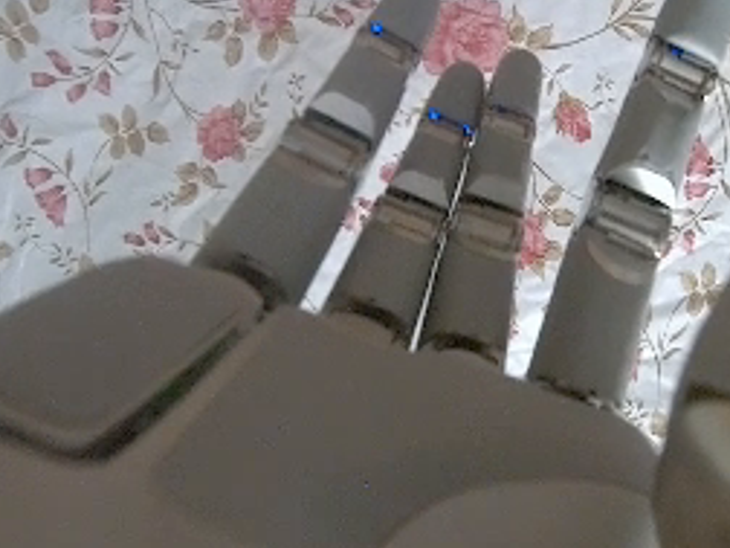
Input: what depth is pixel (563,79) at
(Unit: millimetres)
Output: 568
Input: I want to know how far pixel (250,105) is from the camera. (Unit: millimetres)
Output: 649
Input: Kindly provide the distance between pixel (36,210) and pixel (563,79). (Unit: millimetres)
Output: 524
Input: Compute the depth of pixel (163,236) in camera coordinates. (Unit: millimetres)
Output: 694
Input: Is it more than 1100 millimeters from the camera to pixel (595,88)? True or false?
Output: false
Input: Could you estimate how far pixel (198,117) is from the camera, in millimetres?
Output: 665
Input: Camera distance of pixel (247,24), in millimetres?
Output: 636
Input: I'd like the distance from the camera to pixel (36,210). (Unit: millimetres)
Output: 720
